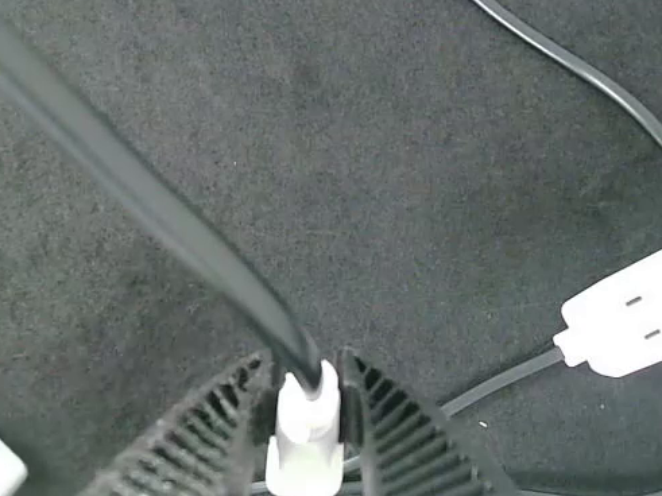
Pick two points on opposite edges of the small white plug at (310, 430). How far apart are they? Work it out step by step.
Actual size: about 1.2 cm
Edges: (275, 430), (339, 430)
Size in the image = 339 - 275 = 64 px
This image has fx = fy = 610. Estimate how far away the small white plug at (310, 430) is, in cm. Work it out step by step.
Distance = focal length * actual size / size in the image = 610 * 1.2 / 64 = 11.4 cm
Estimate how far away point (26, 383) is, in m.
0.233
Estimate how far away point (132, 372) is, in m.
0.228
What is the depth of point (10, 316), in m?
0.234
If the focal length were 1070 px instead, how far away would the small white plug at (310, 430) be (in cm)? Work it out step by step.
Distance = focal length * actual size / size in the image = 1070 * 1.2 / 64 = 20.1 cm
